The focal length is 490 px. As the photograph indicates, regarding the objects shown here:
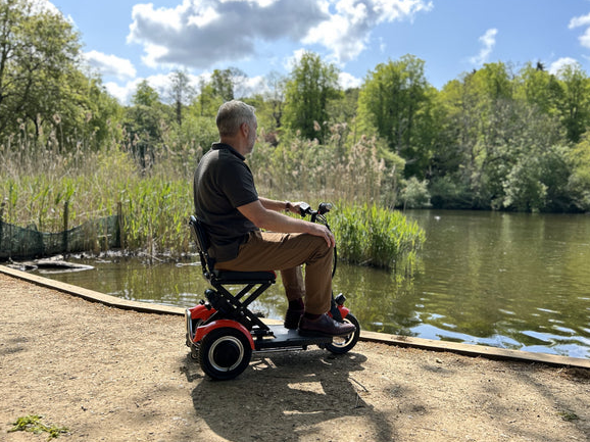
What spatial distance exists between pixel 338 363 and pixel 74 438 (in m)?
1.67

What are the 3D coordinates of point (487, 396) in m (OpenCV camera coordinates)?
(1.11, 1.02, 2.83)

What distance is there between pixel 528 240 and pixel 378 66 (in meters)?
36.0

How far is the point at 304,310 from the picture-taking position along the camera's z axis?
3.22 m

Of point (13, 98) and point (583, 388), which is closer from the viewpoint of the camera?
point (583, 388)

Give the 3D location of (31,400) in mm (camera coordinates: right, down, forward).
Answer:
(-1405, 956, 2608)

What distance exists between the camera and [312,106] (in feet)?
156

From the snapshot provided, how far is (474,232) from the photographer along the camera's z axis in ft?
60.1

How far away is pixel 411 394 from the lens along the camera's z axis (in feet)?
9.20

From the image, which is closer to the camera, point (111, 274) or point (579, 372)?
point (579, 372)

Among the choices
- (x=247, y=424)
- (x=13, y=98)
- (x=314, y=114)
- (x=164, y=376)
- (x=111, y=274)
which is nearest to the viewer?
(x=247, y=424)

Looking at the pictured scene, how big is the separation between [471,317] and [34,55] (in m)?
28.2

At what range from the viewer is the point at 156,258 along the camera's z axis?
8.44 metres

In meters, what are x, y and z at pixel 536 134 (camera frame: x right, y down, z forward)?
(19.78, -7.11, 39.88)

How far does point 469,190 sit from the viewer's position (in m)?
39.6

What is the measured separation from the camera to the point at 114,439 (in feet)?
7.24

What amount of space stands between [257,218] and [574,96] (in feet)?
178

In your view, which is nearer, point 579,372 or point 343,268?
point 579,372

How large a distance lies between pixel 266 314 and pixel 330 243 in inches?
107

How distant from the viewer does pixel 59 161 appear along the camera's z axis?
9275mm

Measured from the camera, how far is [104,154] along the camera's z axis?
10170mm

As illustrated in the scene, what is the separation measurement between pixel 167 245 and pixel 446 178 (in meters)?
36.3

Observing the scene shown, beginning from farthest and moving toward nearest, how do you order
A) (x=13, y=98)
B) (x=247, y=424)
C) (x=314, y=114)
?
1. (x=314, y=114)
2. (x=13, y=98)
3. (x=247, y=424)
